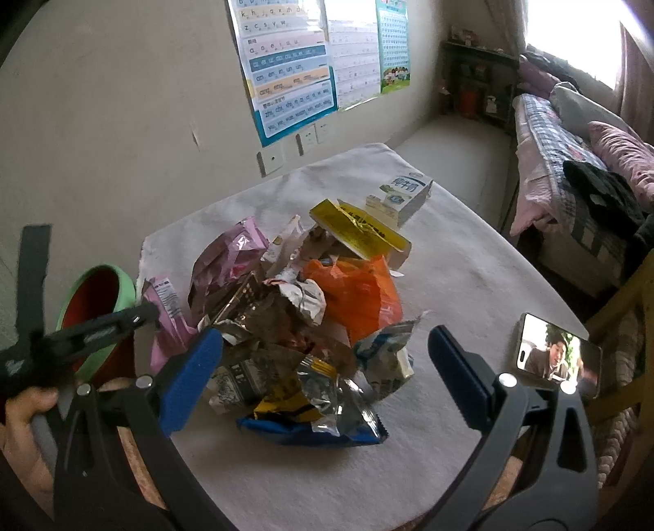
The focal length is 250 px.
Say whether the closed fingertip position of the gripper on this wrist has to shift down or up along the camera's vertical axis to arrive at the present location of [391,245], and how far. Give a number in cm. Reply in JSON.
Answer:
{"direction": "up", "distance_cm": 4.8}

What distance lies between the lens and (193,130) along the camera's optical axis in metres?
0.505

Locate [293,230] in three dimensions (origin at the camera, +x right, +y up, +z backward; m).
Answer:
(-0.040, 0.034, -0.318)

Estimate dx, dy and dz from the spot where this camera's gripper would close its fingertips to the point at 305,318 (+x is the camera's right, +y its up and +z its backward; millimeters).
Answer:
(-16, -10, -57)

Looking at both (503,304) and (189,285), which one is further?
(189,285)

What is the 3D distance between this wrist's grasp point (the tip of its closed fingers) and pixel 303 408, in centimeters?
8.9

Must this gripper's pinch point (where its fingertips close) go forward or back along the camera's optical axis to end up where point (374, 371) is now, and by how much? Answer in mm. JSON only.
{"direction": "forward", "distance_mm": 53}

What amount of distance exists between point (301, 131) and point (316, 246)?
2.158ft

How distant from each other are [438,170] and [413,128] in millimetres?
504

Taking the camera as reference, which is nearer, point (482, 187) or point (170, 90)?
point (170, 90)

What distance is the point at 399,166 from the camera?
0.444 meters

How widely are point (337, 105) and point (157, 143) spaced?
0.691 meters

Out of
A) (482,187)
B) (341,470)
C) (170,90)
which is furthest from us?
(482,187)

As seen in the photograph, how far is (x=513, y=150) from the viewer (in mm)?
1206

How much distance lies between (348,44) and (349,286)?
1.011 meters

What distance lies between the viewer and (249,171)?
70.9cm

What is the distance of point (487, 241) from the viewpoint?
0.996 feet

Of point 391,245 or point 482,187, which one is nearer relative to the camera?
point 391,245

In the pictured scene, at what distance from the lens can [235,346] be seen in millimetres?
213

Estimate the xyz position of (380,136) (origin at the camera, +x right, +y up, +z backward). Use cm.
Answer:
(29.7, 64.5, -122.0)

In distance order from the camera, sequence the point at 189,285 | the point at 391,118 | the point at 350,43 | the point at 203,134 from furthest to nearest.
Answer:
the point at 391,118, the point at 350,43, the point at 203,134, the point at 189,285

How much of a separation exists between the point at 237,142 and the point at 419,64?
142.3cm

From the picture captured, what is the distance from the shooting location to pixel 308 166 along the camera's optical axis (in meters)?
0.468

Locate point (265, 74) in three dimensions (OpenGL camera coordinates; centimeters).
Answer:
(-17.3, 52.8, -57.1)

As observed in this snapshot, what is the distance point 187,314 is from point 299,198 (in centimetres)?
25.1

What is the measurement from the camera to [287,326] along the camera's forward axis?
190mm

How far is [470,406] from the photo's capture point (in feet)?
0.217
